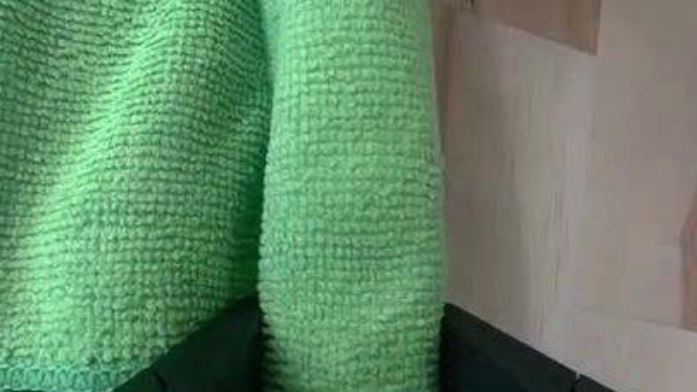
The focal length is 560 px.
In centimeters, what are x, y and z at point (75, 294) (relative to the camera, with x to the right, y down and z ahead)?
(-4.6, 1.6, 9.0)

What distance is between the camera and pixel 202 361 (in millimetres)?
75

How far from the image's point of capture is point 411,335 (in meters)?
0.093

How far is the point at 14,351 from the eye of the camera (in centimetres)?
8.8

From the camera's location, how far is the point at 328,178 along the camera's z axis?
0.094 m

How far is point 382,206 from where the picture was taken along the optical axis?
0.311ft

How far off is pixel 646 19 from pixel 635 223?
4.3 centimetres

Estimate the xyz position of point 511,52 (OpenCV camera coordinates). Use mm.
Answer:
(31, -27, 113)

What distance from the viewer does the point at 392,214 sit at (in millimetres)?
95

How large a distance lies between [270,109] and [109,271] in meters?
0.044

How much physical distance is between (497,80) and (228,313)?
2.63 inches

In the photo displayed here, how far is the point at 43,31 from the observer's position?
4.02 inches

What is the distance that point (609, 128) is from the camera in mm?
118

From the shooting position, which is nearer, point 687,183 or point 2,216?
point 2,216

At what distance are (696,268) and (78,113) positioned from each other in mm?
128

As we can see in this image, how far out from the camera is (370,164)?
9.5 cm

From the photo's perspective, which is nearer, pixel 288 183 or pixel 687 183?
pixel 288 183

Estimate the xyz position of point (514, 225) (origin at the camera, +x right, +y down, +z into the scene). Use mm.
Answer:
(31, 6, 108)

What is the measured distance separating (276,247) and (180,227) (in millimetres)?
17

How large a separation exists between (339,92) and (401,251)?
2.9 cm
